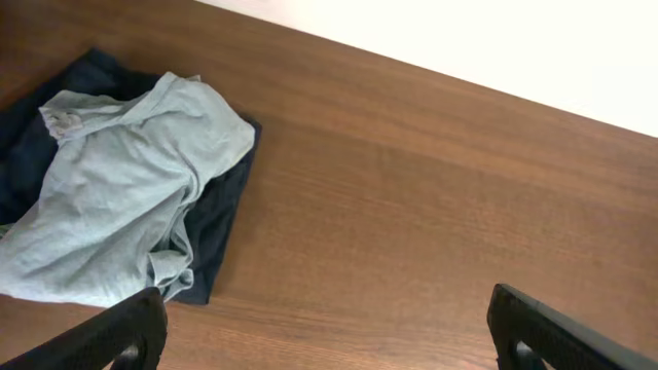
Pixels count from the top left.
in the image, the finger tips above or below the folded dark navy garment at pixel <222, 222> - below
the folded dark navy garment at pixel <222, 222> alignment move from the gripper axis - left 126 millimetres and down 138 millimetres
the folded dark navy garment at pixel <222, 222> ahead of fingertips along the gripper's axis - 260 millimetres
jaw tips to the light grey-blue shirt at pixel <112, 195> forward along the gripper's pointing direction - 210 millimetres
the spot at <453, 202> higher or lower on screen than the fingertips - higher
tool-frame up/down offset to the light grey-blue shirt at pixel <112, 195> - down 77 millimetres
